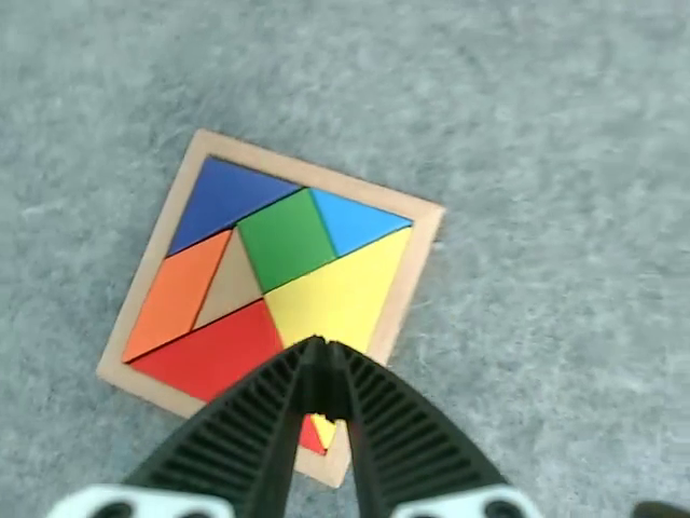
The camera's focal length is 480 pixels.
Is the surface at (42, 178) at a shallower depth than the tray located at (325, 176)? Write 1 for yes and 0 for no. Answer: 0
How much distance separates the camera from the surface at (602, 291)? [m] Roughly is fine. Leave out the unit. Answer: 0.19
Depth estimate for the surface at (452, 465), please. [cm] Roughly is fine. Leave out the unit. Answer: 8
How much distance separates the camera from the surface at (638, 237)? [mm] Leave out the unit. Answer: 193
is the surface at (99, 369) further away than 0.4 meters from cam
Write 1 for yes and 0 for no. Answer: 0
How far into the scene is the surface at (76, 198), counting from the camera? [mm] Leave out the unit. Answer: 241
